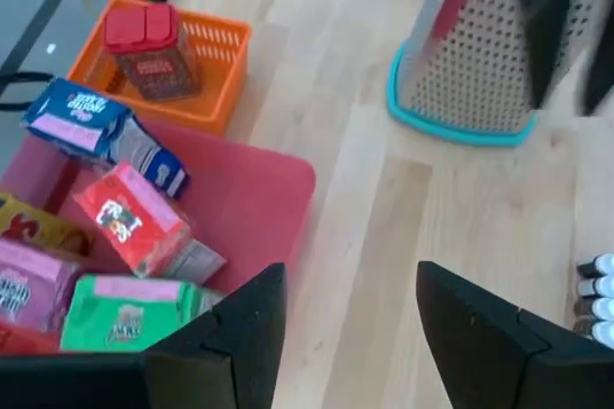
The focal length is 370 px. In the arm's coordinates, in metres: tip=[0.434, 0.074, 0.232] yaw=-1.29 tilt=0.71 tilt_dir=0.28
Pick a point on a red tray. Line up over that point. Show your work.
Red tray: at (280, 185)
Going straight down, the gripper lands at: (328, 326)
Error right in the image ~ -0.043 m
Error up in the image ~ 0.121 m
Image right, in the arm's axes = (cos(yaw), sin(yaw)) = (cos(-1.29), sin(-1.29)) = (0.277, -0.961)
Image up, in the arm's axes = (-sin(yaw), cos(yaw)) = (0.961, 0.277)
Move = error right * image right + error up * image up = -0.043 * (0.277, -0.961) + 0.121 * (0.961, 0.277) = (0.104, 0.075) m
Goal = tip + move = (0.434, 0.074) + (0.104, 0.075) = (0.538, 0.149) m
Distance to move = sqrt(0.104**2 + 0.075**2) = 0.128 m
Lined up before the move (within 0.02 m)? 0.128 >= 0.02, so no
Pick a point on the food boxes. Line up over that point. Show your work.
Food boxes: at (131, 245)
Going straight down, the gripper lands at: (328, 326)
Error right in the image ~ -0.122 m
Error up in the image ~ 0.038 m
Image right, in the arm's axes = (cos(yaw), sin(yaw)) = (cos(-1.29), sin(-1.29)) = (0.277, -0.961)
Image up, in the arm's axes = (-sin(yaw), cos(yaw)) = (0.961, 0.277)
Move = error right * image right + error up * image up = -0.122 * (0.277, -0.961) + 0.038 * (0.961, 0.277) = (0.003, 0.128) m
Goal = tip + move = (0.434, 0.074) + (0.003, 0.128) = (0.437, 0.202) m
Distance to move = sqrt(0.003**2 + 0.128**2) = 0.128 m
Lined up before the move (within 0.02 m)? 0.128 >= 0.02, so no
